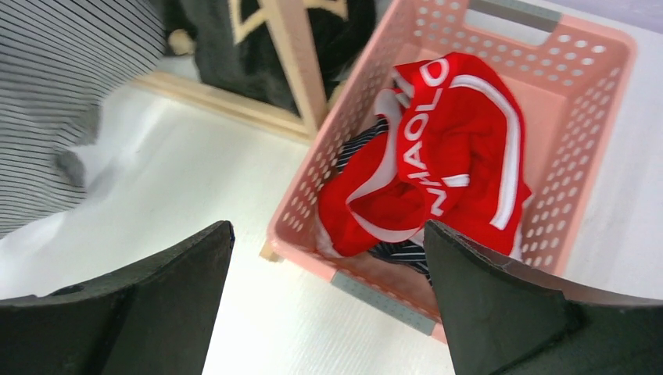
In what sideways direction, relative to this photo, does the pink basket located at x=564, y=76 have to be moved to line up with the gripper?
Left
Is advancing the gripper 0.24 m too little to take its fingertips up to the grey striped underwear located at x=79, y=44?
No
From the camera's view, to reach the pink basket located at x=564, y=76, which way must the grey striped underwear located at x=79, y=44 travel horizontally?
Right
